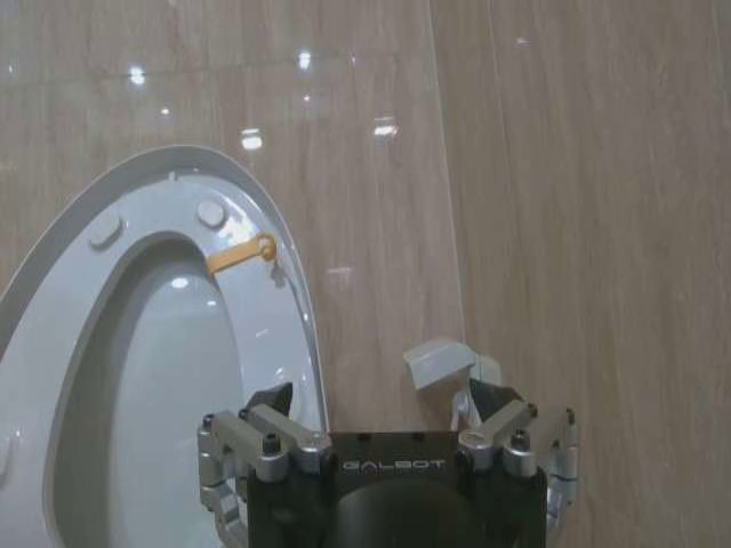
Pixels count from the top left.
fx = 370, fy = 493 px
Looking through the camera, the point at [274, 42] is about 78.0 cm away.
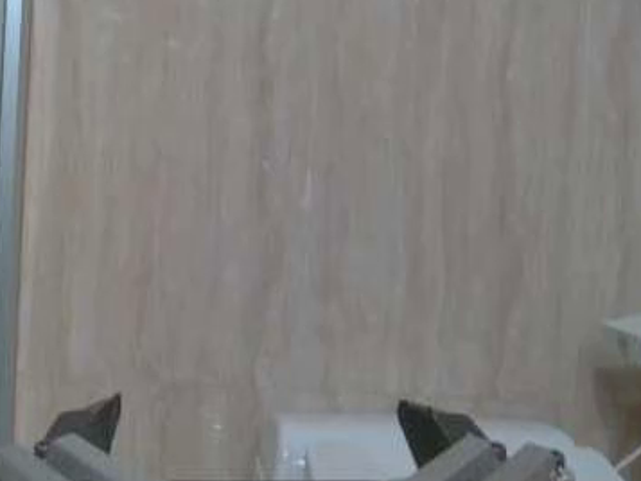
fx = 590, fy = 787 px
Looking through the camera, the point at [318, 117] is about 90.7 cm away.
